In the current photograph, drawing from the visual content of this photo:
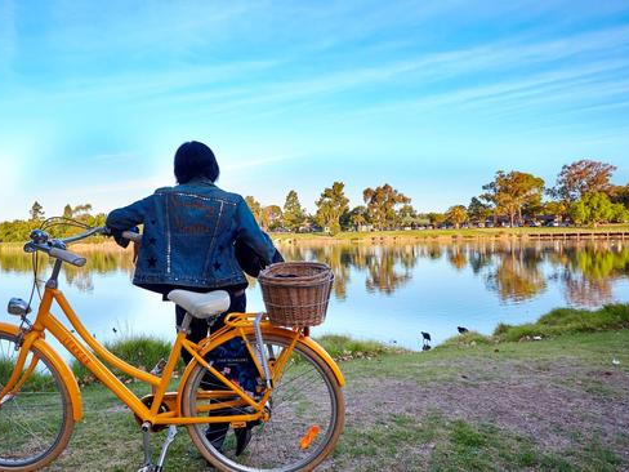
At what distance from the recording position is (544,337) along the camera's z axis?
29.6ft

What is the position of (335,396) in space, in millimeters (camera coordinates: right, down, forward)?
(105, 821, 2490)

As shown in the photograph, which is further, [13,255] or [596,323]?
[13,255]

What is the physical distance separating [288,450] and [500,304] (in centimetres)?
1926

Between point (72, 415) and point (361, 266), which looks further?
point (361, 266)

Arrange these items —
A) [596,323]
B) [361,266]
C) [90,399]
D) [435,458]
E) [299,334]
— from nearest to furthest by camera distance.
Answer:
1. [299,334]
2. [435,458]
3. [90,399]
4. [596,323]
5. [361,266]

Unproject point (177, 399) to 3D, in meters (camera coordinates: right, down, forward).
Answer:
(-0.73, 0.87, 2.53)

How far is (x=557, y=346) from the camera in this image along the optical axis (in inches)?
272

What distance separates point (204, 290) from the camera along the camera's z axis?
2.63m

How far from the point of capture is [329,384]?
2.49 meters

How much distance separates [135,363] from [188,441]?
4.55 metres

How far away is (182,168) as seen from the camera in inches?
106

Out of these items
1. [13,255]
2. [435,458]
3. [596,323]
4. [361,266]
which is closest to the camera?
[435,458]

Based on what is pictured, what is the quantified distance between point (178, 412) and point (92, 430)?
1304 mm

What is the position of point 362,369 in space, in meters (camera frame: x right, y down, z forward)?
(0.55, 1.54, 5.64)

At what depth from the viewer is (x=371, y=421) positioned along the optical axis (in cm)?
360

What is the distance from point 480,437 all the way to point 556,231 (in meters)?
78.6

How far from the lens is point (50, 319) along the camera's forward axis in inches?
98.6

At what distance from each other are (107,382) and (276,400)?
4.88ft

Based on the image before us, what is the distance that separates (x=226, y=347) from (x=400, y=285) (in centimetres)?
2550

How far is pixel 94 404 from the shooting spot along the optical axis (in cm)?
426

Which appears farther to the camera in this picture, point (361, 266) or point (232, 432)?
point (361, 266)

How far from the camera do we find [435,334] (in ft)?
47.5
